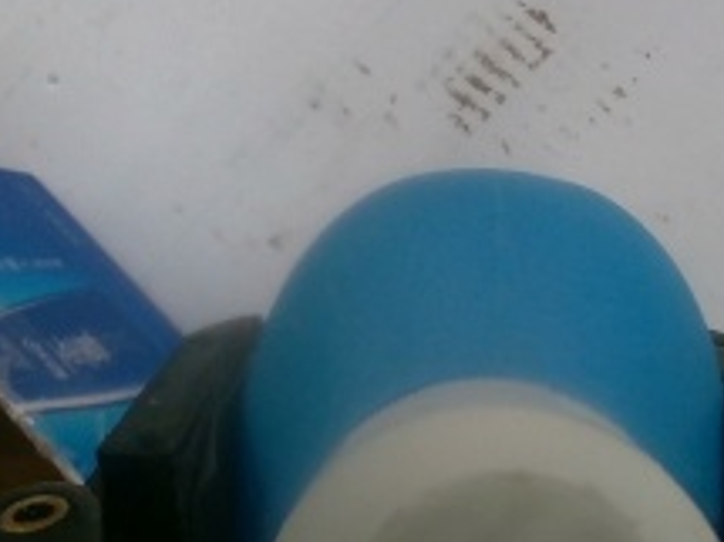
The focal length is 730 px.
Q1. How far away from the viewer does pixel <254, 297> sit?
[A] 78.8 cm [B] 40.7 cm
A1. B

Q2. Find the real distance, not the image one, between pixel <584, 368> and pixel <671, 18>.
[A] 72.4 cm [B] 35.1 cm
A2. B

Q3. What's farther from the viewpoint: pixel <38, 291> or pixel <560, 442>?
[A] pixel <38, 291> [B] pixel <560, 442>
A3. A

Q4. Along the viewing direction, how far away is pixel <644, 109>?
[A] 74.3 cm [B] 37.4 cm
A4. B

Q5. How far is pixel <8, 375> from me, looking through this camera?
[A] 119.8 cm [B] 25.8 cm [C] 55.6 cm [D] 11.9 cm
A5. B

